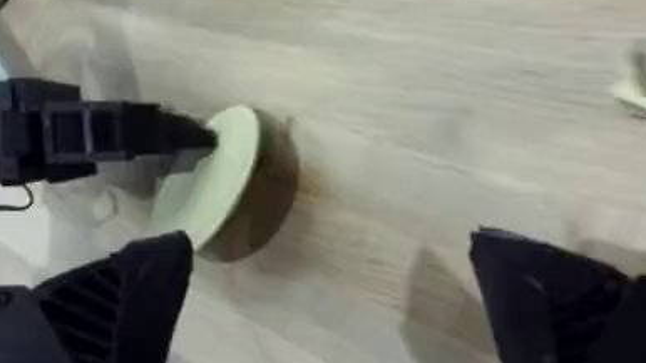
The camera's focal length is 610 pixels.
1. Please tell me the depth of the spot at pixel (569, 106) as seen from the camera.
12.4 in.
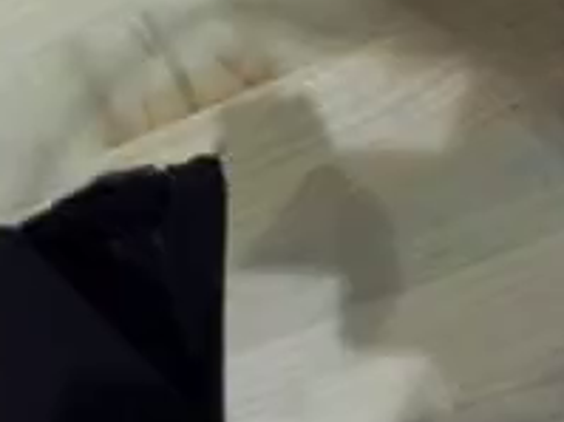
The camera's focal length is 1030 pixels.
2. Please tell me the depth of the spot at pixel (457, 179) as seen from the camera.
15.2 in.
